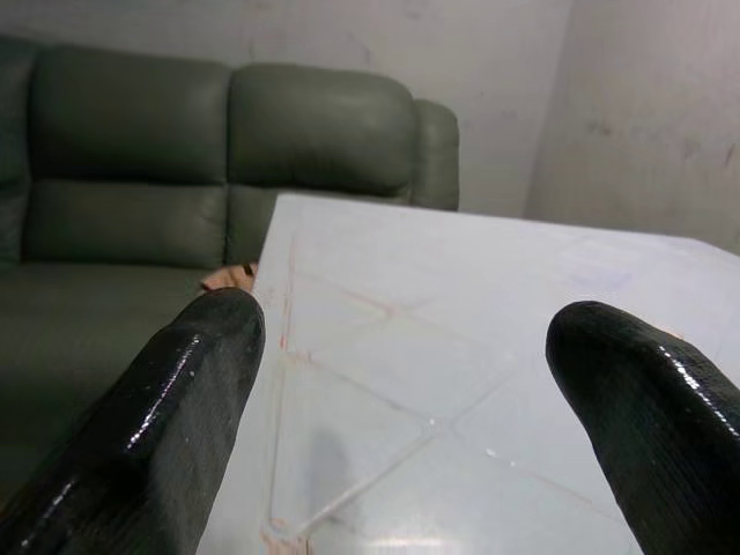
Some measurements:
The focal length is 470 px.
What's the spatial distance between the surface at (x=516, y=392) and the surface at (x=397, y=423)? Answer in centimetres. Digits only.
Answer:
10.1
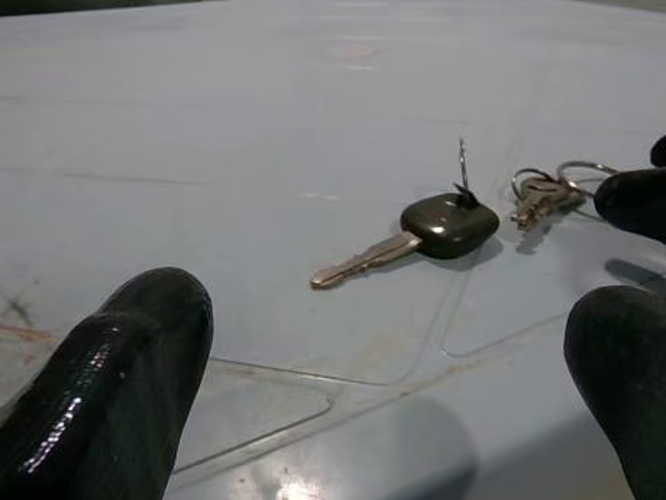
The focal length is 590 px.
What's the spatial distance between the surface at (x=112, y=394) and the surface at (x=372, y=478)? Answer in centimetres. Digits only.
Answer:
8.7
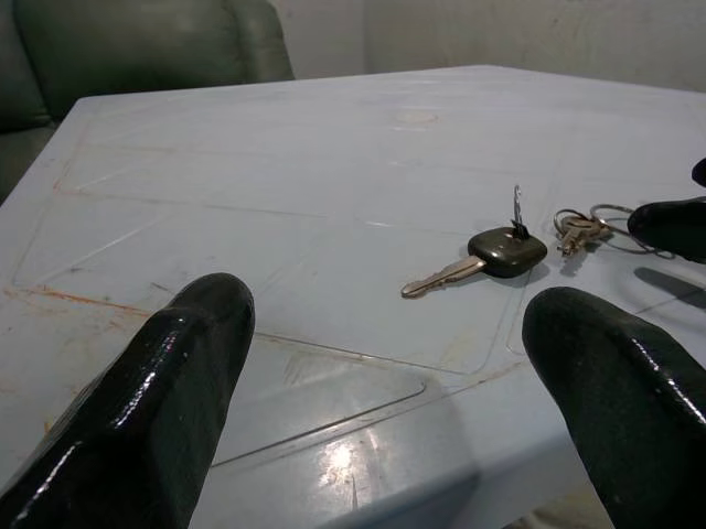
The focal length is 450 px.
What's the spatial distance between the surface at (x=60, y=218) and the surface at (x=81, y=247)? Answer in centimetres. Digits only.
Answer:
5.8
